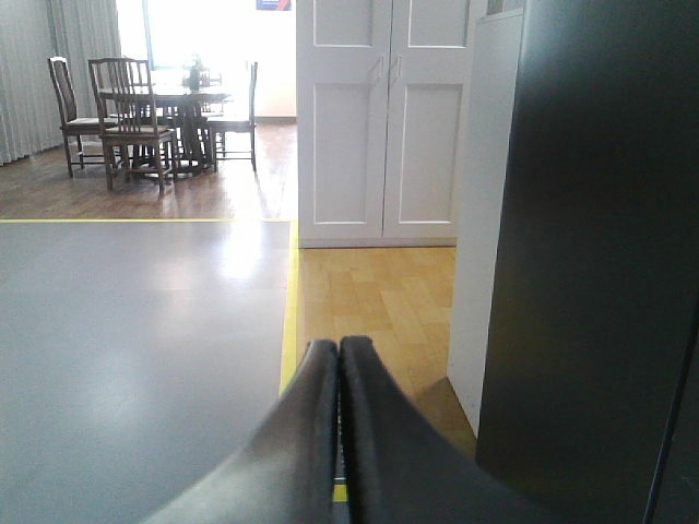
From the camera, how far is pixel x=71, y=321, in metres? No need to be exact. 1.99
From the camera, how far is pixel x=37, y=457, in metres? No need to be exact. 1.35
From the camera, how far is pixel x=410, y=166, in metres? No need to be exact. 2.50
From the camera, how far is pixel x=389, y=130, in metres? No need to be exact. 2.43
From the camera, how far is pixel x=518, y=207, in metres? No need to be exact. 1.02
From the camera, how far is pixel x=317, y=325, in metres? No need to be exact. 1.93
